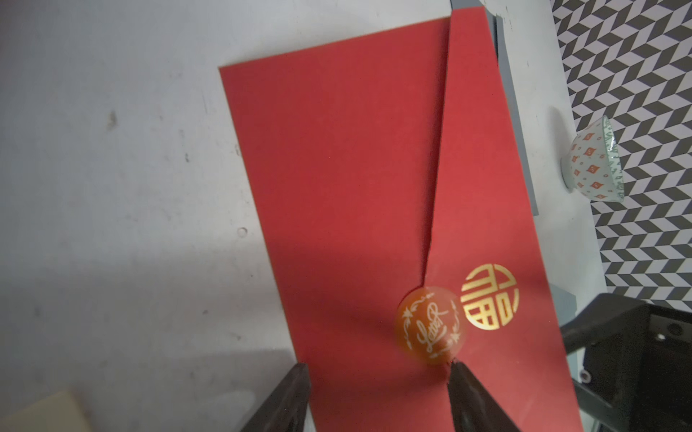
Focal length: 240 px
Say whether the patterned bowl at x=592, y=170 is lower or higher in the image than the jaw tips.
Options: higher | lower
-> higher
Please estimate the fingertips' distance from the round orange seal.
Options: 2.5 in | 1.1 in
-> 1.1 in
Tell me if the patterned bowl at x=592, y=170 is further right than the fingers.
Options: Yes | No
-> Yes
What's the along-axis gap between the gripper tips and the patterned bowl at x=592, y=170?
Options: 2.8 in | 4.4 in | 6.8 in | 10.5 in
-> 10.5 in
